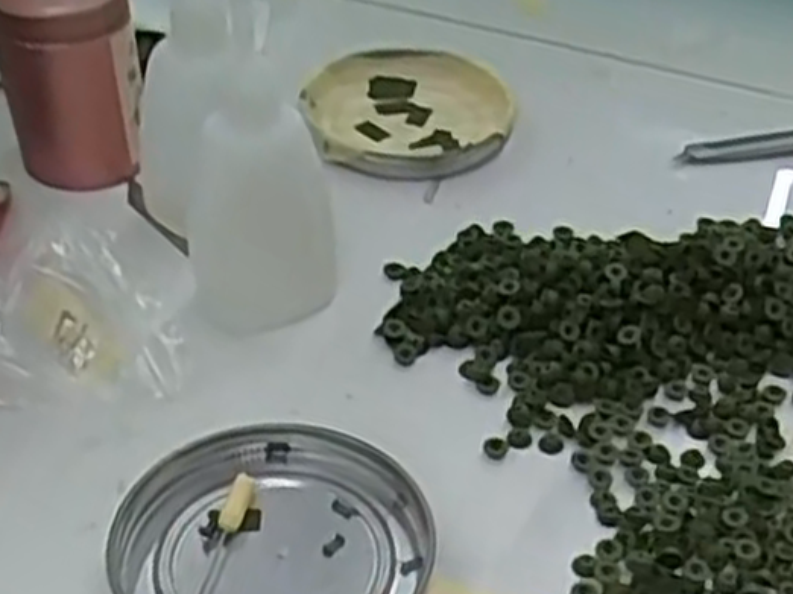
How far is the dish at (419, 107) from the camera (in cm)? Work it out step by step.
Endpoints: (300, 108), (514, 108)
True size ~ 8.2 cm
Apparent size = 514 - 300 = 214 px
Focal length ~ 1140 px
Distance = focal length * true size / apparent size = 1140 * 8.2 / 214 = 43.7 cm
